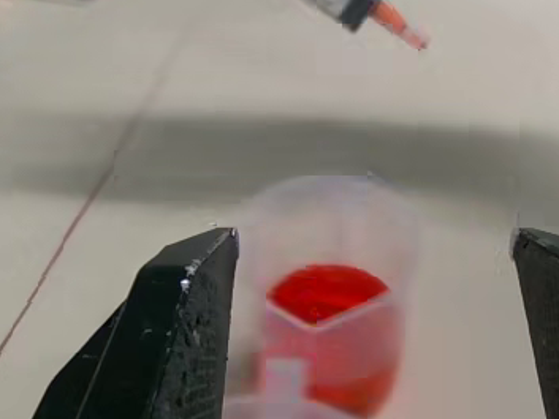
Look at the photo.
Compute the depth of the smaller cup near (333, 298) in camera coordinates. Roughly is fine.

around 27 centimetres

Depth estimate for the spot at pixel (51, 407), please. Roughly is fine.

around 6 centimetres

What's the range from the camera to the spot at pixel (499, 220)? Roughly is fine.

around 35 centimetres

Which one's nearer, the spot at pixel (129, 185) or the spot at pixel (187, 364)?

the spot at pixel (187, 364)

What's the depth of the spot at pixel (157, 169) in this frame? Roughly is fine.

around 41 centimetres

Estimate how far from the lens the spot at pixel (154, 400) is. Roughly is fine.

around 6 centimetres

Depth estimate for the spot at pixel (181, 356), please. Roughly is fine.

around 7 centimetres

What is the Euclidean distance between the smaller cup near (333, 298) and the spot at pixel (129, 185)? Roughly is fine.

around 19 centimetres

